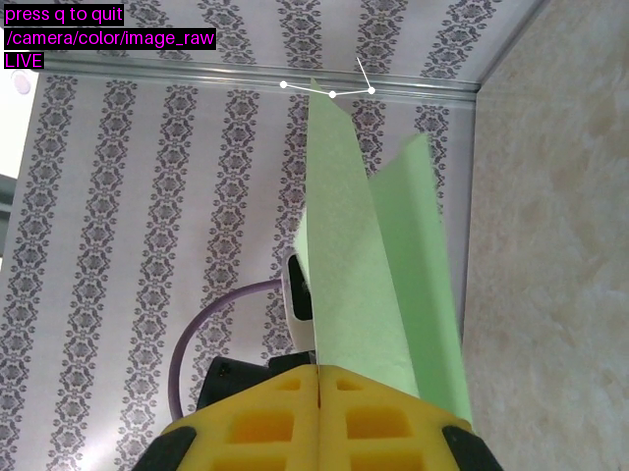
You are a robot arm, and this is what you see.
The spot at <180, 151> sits 820 mm from the camera.
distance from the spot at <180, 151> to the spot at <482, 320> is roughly 669 mm
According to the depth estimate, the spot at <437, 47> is 681 mm from the camera.
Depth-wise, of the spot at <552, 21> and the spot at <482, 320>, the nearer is the spot at <552, 21>.
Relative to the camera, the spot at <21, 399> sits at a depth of 789 mm.
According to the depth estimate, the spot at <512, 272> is 526 mm from the camera.
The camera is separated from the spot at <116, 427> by 775 mm.
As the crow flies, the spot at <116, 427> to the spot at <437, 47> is 956 mm.
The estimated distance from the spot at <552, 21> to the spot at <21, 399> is 1127 mm.
